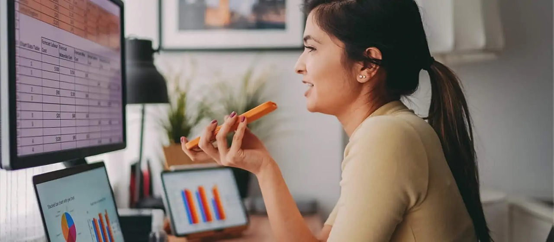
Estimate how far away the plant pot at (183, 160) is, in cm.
168.8
